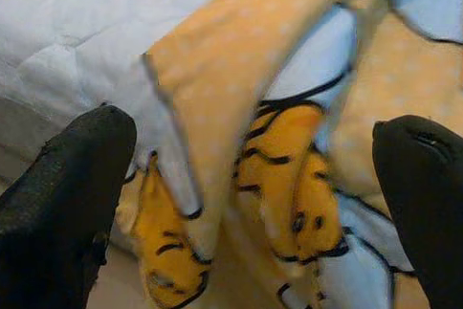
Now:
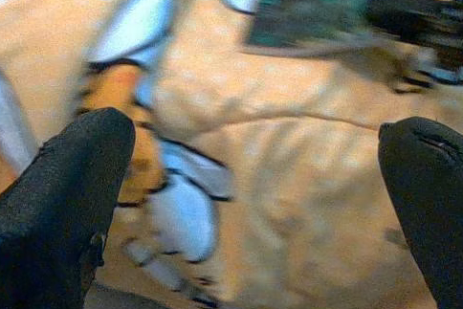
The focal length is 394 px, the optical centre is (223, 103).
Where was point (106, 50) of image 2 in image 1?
[282, 87]
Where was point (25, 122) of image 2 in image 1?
[189, 155]
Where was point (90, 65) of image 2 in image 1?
[264, 103]
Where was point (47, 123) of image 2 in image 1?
[212, 159]
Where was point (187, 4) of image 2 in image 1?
[371, 34]
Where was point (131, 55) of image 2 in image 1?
[310, 95]
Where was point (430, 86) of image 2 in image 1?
out of view
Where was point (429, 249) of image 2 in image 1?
on the gripper
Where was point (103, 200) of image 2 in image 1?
on the gripper
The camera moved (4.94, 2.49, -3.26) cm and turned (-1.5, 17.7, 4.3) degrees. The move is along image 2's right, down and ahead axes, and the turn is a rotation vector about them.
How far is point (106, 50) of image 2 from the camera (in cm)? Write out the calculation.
In image 1: (282, 87)
Lens distortion: small
Corrected for the turn = (282, 87) rotated by (1.5, -17.7, -4.3) degrees = (158, 77)
Shift in x = 158 - 106 = 52 px
Pixels from centre = 158 - 223 = -65 px
Depth = (focal length * move right - pixels from centre * move ahead) / shift = (394 * 4.94 - (-65) * (-3.26)) / 52 = (1946.36 - 211.9) / 52 = 1734.46 / 52 = 33.4 cm
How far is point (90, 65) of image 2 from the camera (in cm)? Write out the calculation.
In image 1: (264, 103)
Lens distortion: small
Corrected for the turn = (264, 103) rotated by (1.5, -17.7, -4.3) degrees = (141, 94)
Shift in x = 141 - 90 = 51 px
Pixels from centre = 141 - 223 = -82 px
Depth = (focal length * move right - pixels from centre * move ahead) / shift = (394 * 4.94 - (-82) * (-3.26)) / 51 = (1946.36 - 267.32) / 51 = 1679.04 / 51 = 32.9 cm
